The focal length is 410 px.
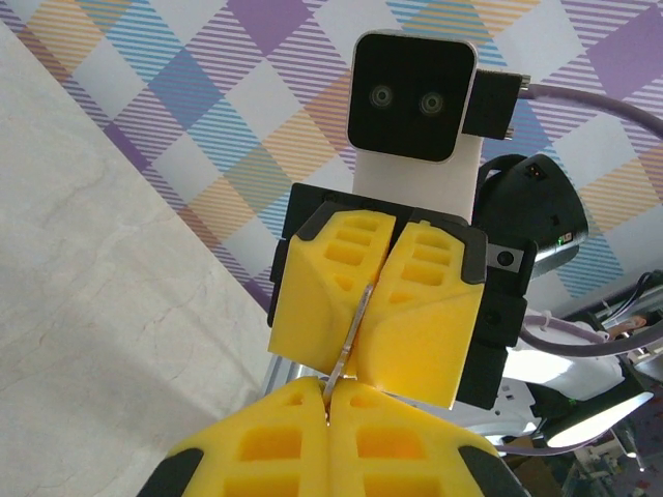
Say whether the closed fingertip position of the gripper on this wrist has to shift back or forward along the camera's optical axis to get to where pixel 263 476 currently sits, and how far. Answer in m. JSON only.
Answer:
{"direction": "back", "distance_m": 0.035}

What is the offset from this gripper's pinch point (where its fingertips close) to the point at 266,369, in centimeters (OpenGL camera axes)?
(-9.0, -14.6, -52.5)

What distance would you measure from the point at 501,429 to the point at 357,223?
0.366 metres

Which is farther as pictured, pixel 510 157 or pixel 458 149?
pixel 510 157

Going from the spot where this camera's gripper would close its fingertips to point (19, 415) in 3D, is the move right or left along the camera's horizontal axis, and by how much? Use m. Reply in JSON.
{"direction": "left", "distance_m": 0.249}

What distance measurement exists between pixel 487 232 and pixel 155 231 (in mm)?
489

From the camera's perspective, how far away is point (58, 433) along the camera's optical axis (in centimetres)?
34.2

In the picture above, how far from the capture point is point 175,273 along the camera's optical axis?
22.30 inches

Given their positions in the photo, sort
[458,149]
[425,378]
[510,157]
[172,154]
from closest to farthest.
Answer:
[425,378]
[458,149]
[510,157]
[172,154]

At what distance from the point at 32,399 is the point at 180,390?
155mm

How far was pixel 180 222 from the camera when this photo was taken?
0.638m

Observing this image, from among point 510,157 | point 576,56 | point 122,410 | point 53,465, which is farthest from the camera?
point 576,56

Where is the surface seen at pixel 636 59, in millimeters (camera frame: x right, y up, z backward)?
(415, 254, -538)

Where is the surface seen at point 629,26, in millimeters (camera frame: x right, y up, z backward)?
(394, 290, -523)

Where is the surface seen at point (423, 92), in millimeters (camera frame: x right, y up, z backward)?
(35, 56, -145)

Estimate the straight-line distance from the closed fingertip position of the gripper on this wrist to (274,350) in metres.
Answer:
0.021

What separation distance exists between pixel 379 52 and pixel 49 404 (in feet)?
1.271

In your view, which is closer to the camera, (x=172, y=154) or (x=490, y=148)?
(x=490, y=148)

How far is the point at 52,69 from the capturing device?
636 millimetres

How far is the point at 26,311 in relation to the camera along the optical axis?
374 millimetres

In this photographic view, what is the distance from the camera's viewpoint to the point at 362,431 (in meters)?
0.069

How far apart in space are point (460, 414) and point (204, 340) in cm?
33.1

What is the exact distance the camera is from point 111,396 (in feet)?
1.302

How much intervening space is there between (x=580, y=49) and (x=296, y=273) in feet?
2.046

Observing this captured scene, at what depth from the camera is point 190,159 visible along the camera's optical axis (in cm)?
67.1

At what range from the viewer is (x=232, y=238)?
722 mm

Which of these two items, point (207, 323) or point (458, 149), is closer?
point (458, 149)
